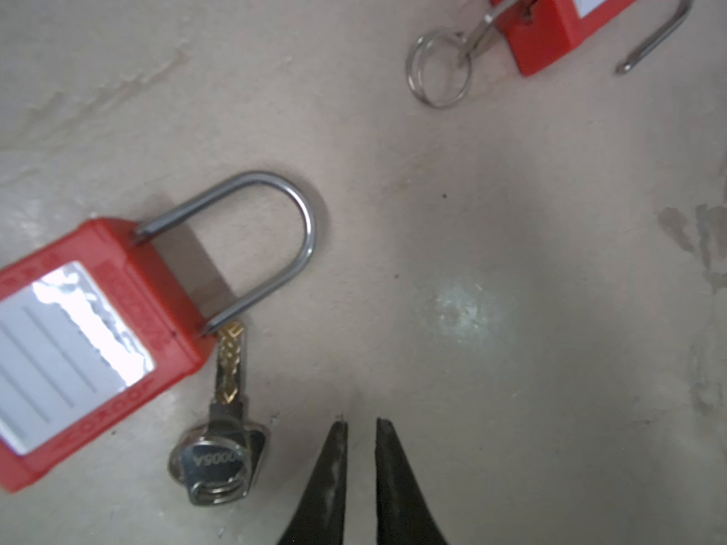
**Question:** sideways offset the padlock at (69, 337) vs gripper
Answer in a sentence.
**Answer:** Compared with the fingertips, the padlock at (69, 337) sits off to the side by 6.1 centimetres left.

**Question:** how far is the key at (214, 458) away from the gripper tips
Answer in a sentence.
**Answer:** Measured from the fingertips, the key at (214, 458) is 4.2 centimetres away.

